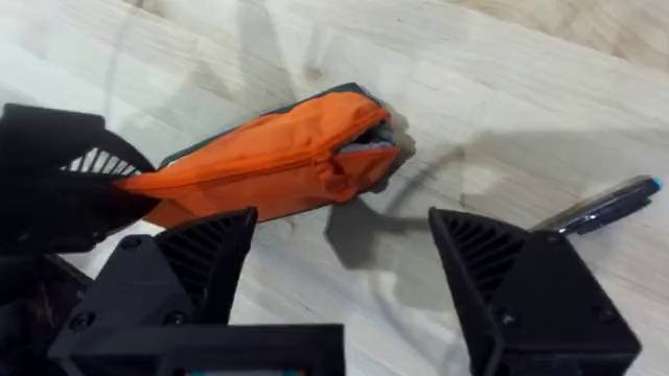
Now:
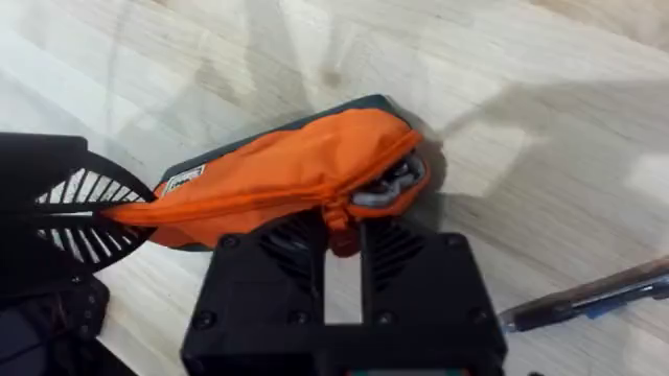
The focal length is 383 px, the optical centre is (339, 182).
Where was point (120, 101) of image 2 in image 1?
[119, 103]
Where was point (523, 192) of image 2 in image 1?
[473, 157]
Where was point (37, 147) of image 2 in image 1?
[64, 119]
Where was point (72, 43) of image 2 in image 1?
[74, 53]
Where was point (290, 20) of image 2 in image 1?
[276, 26]
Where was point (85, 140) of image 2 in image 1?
[103, 117]
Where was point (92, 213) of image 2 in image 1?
[104, 185]
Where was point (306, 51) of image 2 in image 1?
[291, 51]
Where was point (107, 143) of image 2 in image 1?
hidden
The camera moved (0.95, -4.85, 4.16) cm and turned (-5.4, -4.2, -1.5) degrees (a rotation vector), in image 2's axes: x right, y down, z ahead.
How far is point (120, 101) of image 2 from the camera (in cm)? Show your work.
Same point in image 1: (119, 103)
Lens distortion: small
Without the rotation = (119, 103) rotated by (5.4, 4.2, 1.5) degrees = (153, 63)
Parallax in y = 63 − 101 = -38 px
Pixels from centre = 63 − 182 = -119 px
Depth = (focal length × move down − pixels from centre × move ahead) ÷ parallax = (383 × (-4.85) − (-119) × 4.16) ÷ (-38) = (-1857.55 − (-495.04)) ÷ (-38) = -1362.51 ÷ (-38) = 35.9 cm
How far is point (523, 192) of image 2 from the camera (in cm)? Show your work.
Same point in image 1: (473, 157)
Lens distortion: small
Without the rotation = (473, 157) rotated by (5.4, 4.2, 1.5) degrees = (508, 123)
Parallax in y = 123 − 192 = -69 px
Pixels from centre = 123 − 182 = -59 px
Depth = (focal length × move down − pixels from centre × move ahead) ÷ parallax = (383 × (-4.85) − (-59) × 4.16) ÷ (-69) = (-1857.55 − (-245.44)) ÷ (-69) = -1612.11 ÷ (-69) = 23.4 cm
